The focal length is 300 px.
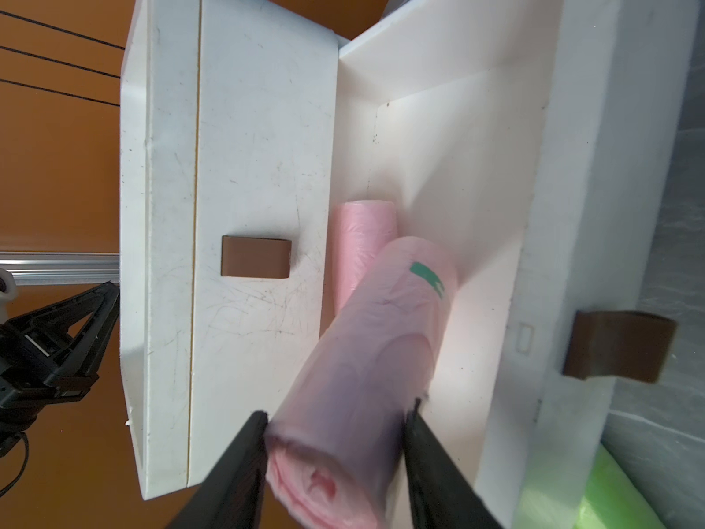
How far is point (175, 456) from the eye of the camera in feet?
0.52

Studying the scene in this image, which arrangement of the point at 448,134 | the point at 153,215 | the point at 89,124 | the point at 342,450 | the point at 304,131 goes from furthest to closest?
1. the point at 89,124
2. the point at 448,134
3. the point at 304,131
4. the point at 153,215
5. the point at 342,450

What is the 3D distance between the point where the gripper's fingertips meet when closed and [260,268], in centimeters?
9.1

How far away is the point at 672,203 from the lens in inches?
6.92

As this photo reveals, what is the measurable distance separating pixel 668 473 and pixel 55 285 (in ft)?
2.80

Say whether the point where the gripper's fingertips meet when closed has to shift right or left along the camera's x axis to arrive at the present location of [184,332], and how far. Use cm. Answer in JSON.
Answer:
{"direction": "left", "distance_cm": 8.2}

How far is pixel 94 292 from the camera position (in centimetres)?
28.5

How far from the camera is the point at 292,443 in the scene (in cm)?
8.0

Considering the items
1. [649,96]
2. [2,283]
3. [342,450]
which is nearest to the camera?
[342,450]

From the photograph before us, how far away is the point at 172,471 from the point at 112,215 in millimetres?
524

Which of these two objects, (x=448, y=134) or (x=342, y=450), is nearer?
(x=342, y=450)

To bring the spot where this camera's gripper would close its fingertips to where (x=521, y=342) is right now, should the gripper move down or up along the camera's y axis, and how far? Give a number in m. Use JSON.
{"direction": "up", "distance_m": 0.026}

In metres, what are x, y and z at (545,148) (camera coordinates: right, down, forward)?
(0.057, -0.032, 0.091)

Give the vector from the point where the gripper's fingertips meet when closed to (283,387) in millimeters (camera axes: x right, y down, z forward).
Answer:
(-39, 24, 92)

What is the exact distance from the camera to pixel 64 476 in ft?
1.33

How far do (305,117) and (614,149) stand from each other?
140 millimetres

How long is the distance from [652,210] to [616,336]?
0.06 m

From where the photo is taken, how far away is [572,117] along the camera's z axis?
0.09 m

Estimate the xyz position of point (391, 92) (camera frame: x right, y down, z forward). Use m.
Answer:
(0.028, -0.117, 0.217)

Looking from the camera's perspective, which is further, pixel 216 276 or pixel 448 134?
pixel 448 134

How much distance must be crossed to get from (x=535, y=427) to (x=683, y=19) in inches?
5.21

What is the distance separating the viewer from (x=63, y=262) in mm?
546

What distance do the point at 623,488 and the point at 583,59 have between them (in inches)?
8.20

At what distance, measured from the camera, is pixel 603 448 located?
194 millimetres

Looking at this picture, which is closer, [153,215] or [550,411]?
[550,411]

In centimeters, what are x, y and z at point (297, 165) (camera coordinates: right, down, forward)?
(-3.3, -5.4, 17.1)

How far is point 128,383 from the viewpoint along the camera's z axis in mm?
251
